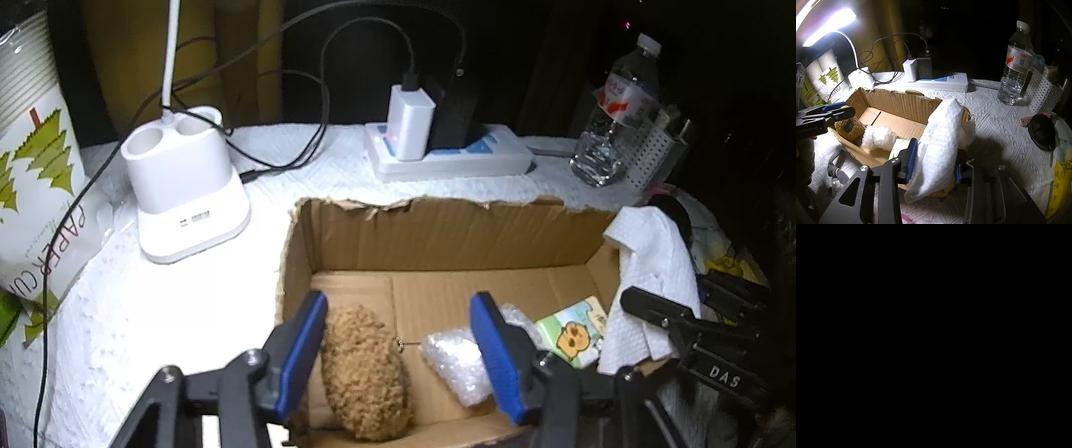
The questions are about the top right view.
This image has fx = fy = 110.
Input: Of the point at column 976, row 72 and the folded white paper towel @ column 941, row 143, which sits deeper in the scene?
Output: The point at column 976, row 72, it's more distant.
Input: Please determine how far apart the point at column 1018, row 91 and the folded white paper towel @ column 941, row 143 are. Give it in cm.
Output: Around 26.2 centimetres.
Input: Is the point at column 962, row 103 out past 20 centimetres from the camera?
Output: Yes.
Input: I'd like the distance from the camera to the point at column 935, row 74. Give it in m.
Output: Somewhere near 0.312 metres.
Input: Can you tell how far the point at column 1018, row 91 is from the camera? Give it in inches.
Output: Somewhere near 8.1 inches.
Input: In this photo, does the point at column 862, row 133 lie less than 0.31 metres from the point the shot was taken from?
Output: Yes.
